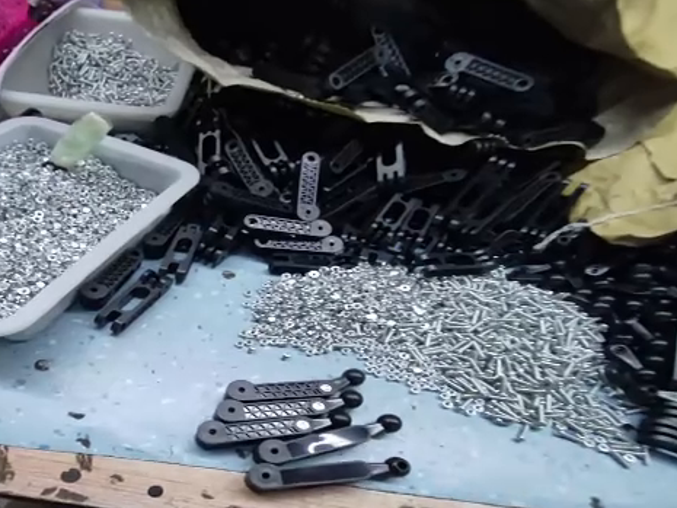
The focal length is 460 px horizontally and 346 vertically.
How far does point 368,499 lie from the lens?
255mm

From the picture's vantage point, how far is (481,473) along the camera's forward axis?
29.5cm

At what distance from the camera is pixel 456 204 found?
485 mm

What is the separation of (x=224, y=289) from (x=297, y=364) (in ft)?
0.339

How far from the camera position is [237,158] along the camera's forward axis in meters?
0.421

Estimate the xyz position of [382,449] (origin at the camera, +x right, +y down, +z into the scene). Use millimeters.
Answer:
(34, 168, 288)

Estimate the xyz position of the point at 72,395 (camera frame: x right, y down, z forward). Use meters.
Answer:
(-0.170, 0.115, 0.252)

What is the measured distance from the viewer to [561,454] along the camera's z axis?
1.072 feet

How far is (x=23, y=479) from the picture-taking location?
7.78 inches

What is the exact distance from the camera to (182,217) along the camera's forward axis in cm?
39.5

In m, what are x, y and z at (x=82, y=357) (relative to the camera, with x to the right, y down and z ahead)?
(-0.175, 0.088, 0.280)

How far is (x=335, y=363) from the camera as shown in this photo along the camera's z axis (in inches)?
13.29

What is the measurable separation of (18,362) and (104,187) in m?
0.221

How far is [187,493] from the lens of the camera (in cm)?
22.3
